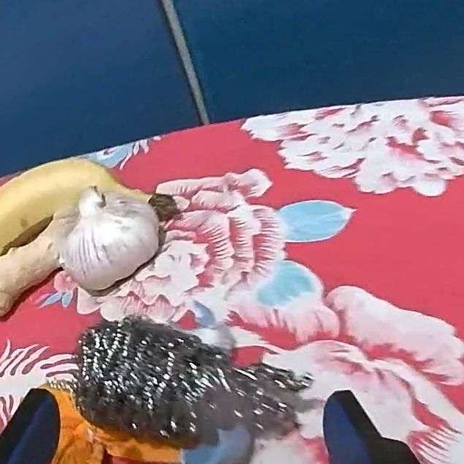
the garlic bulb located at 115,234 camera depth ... 8 in.
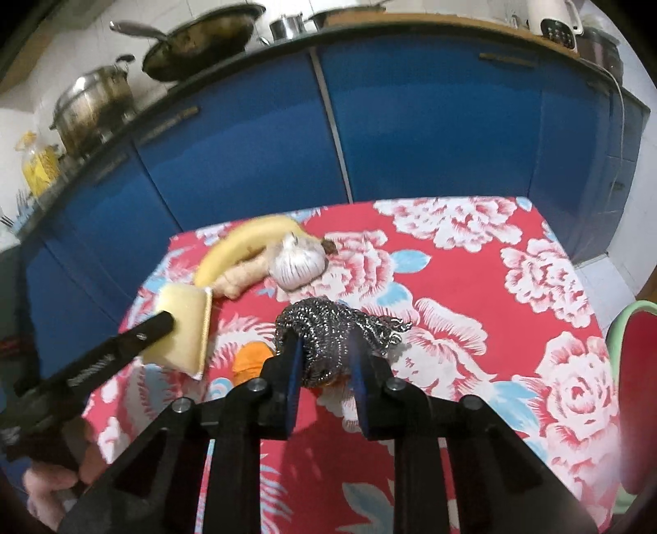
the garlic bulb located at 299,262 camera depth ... 9 in.
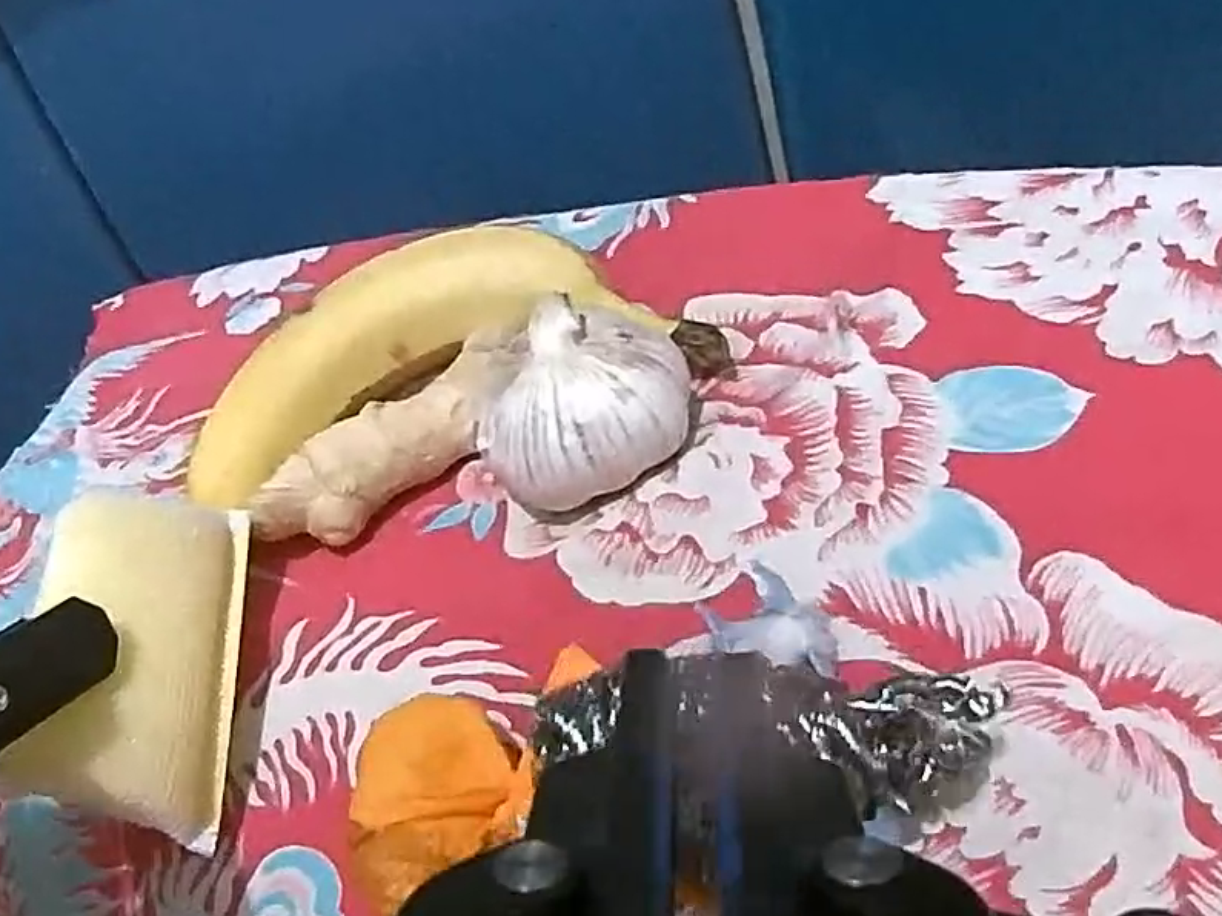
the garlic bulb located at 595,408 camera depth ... 8 in.
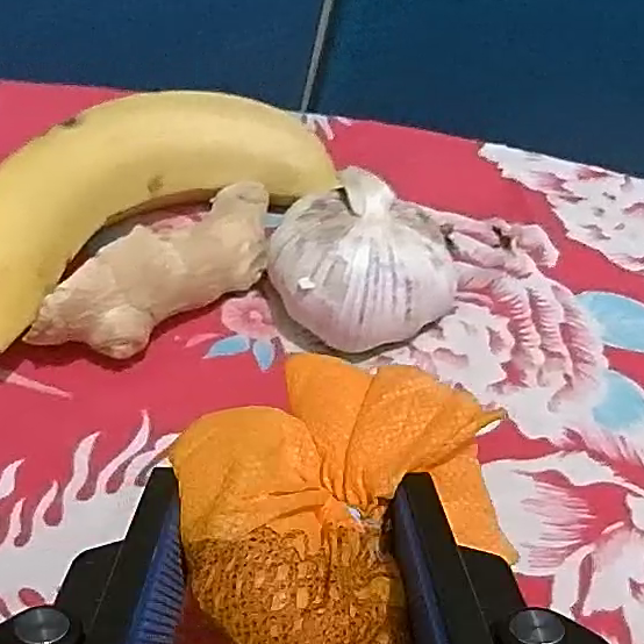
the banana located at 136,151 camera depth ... 8 in.
